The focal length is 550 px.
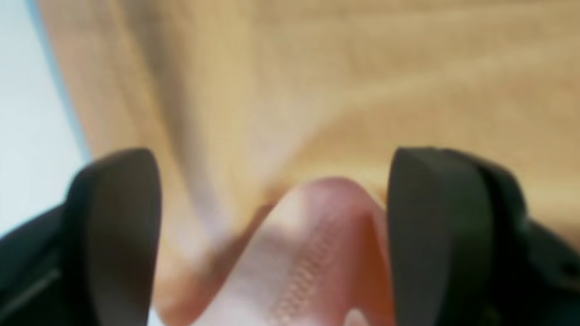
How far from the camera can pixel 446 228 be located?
81mm

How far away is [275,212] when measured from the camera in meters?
0.15

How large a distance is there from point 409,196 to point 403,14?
0.281 feet

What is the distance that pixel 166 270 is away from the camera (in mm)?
143

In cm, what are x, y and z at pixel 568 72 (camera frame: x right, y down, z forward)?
(8.6, -2.8, 17.3)

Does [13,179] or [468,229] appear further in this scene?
[13,179]

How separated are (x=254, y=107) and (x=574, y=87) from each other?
0.10m

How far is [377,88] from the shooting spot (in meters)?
0.16

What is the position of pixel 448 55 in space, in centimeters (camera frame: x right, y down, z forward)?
(4.7, -3.2, 16.8)

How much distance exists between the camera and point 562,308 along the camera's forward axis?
0.07 m

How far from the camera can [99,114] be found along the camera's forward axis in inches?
5.75

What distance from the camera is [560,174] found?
0.17 metres

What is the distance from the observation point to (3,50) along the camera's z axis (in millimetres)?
145

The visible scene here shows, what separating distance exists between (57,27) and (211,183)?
57 mm

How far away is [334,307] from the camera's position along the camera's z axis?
0.15 m

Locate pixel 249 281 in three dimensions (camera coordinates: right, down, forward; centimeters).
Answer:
(-1.1, 3.2, 14.3)

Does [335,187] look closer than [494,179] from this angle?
No

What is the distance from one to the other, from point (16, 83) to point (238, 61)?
0.06m

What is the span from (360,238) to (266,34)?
2.47 inches

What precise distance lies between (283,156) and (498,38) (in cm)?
7.6
